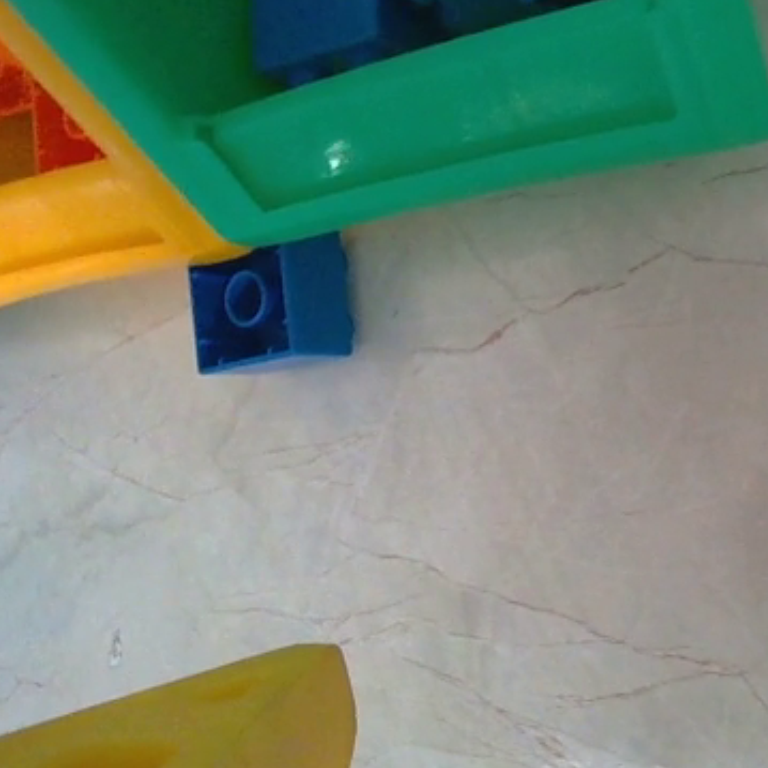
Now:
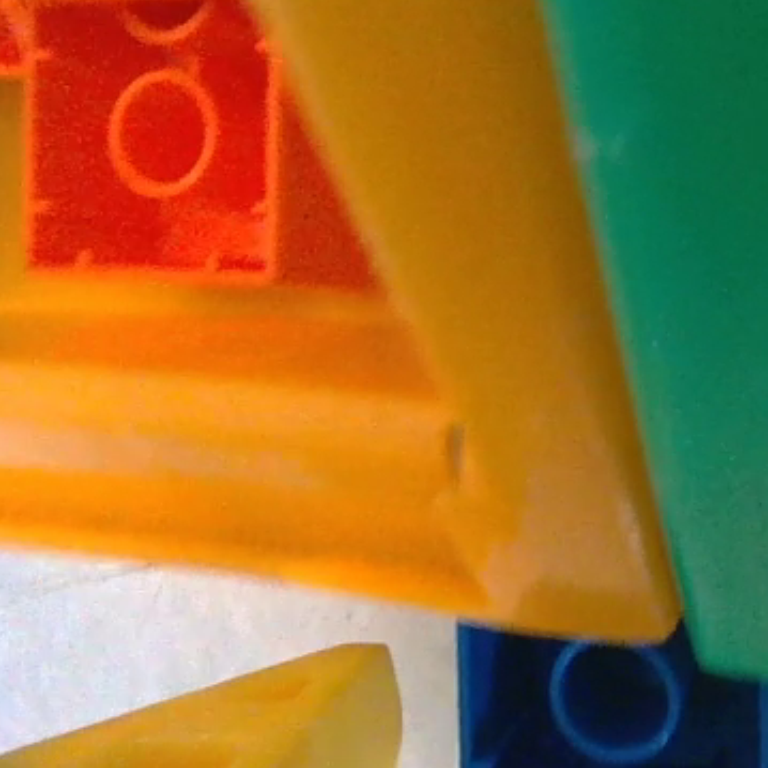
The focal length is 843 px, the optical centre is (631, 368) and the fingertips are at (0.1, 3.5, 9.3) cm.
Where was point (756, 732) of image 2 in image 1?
[281, 287]
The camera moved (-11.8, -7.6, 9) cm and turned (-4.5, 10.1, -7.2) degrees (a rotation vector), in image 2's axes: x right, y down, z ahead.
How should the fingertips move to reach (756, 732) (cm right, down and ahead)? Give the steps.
In image 1: (281, 287)
Lens distortion: small
Corrected for the turn = (281, 287) rotated by (4.5, -10.1, 7.2) degrees = (104, 150)
Parallax in x = 104 - 756 = -652 px
Pixels from centre = 104 - 631 = -527 px
Depth = (focal length · move right - pixels from centre · move ahead) / parallax = (843 · (-11.8) - (-527) · 9) / (-652) = (-9947.4 - (-4743)) / (-652) = -5204.4 / (-652) = 8.0 cm
Right of the camera = (x - centre x) · depth / focal length = (756 - 631) · 8.0 / 843 = 1.2 cm
Down from the camera = (y - centre y) · depth / focal length = (732 - 368) · 8.0 / 843 = 3.5 cm
Offset = (right, down, depth) - fingertips = (1.2, 3.5, 8.0) - (0.1, 3.5, 9.3) = (1.1, 0.0, -1.3) cm
Between the fingers? yes
